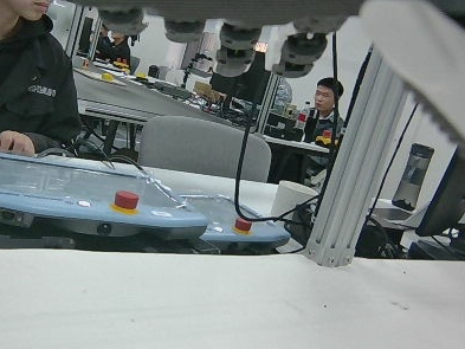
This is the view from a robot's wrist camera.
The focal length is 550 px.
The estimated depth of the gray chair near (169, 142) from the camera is 146 cm.
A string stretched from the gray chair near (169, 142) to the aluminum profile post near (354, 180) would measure 81 cm.
